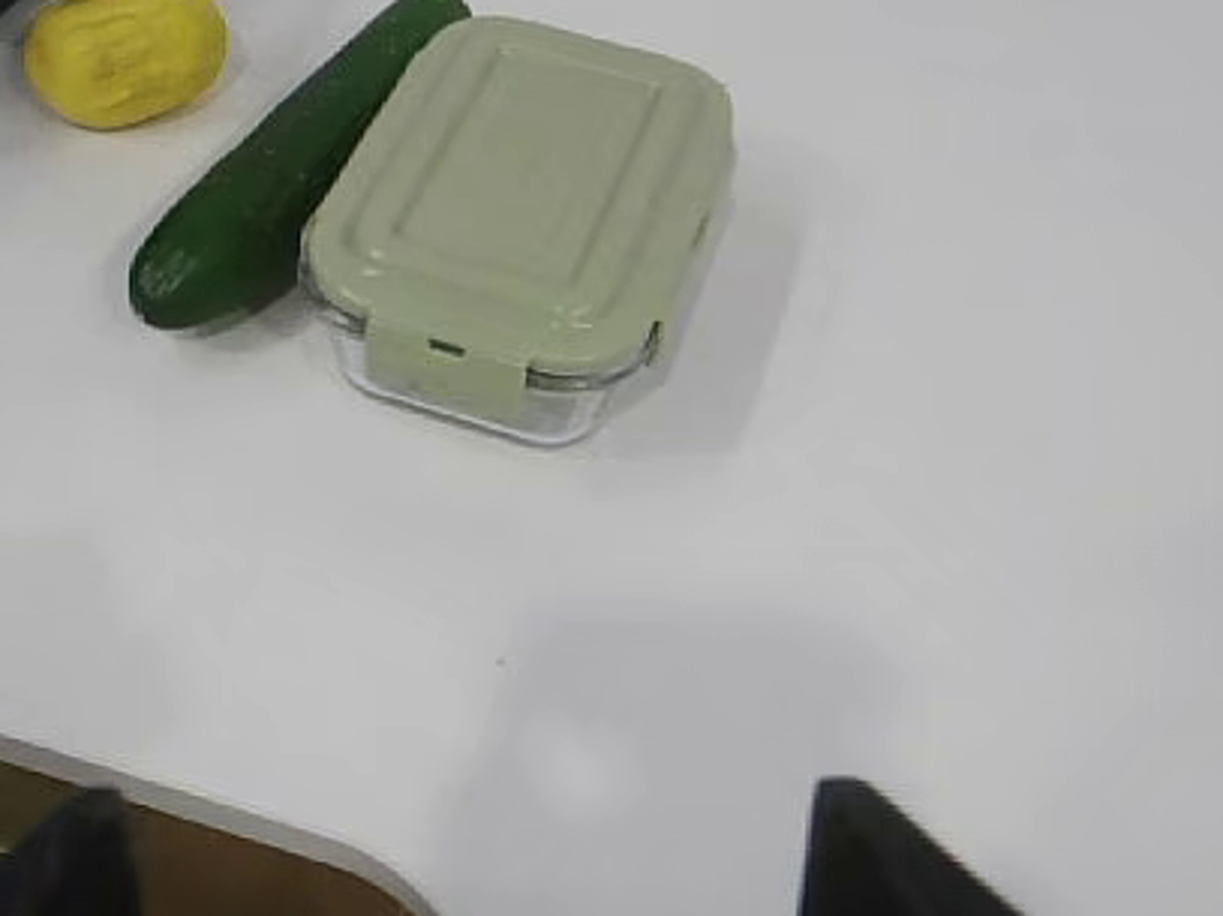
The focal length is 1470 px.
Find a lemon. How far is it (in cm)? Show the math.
Pixel: (121, 52)
Edge pixels: (30, 83), (224, 19)
Size in the image = sqrt((224 - 30)^2 + (83 - 19)^2) = 204 px
Real size ≈ 6.9 cm
Depth = focal length * real size / size in the image = 1470 * 6.9 / 204 = 49.7 cm
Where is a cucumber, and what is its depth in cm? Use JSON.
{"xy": [220, 253], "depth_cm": 43.7}
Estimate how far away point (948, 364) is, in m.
0.47
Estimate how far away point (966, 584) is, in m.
0.42
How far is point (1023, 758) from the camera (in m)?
0.39
